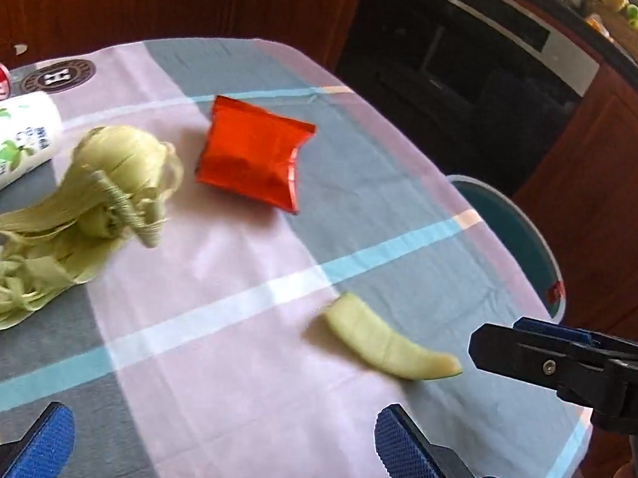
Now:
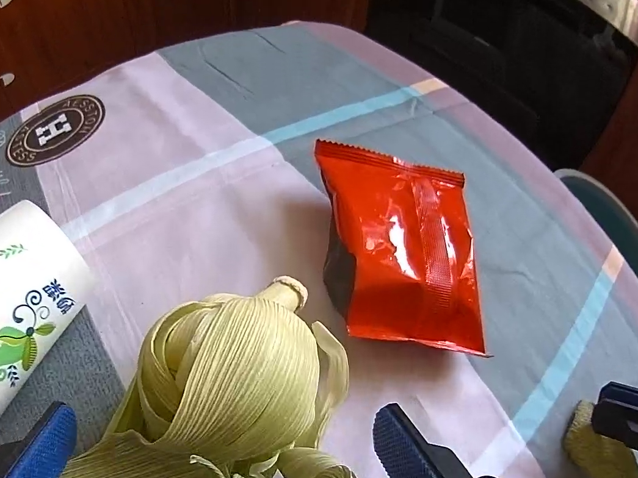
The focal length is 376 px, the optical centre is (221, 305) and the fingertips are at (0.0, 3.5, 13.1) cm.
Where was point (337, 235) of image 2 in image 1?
[207, 139]
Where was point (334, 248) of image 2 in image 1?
[205, 146]
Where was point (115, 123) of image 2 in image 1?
[98, 79]
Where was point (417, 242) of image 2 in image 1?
[254, 144]
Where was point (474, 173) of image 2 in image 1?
[339, 139]
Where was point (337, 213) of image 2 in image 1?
[209, 127]
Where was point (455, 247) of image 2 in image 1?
[280, 150]
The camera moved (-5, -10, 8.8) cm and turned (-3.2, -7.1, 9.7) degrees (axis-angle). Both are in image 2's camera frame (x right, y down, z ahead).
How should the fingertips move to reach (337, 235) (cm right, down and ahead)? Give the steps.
Same point in image 1: (207, 139)
Lens distortion: too large to triangulate
Depth ≈ 14.9 cm
Right of the camera ≈ 4.8 cm
Down from the camera ≈ -2.9 cm
Offset = (right, down, depth) - fingertips = (4.8, -2.9, 14.9) - (0.0, 3.5, 13.1) = (4.8, -6.4, 1.8) cm
Would the fingertips close on that exact spot? no
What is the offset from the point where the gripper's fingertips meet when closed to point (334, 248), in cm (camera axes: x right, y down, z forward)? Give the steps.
Same point in image 1: (205, 146)
Lens distortion: too large to triangulate
Depth ≈ 15.3 cm
Right of the camera ≈ 4.8 cm
Down from the camera ≈ -2.4 cm
Offset = (right, down, depth) - fingertips = (4.8, -2.4, 15.3) - (0.0, 3.5, 13.1) = (4.8, -5.9, 2.2) cm
Would the fingertips close on that exact spot? no
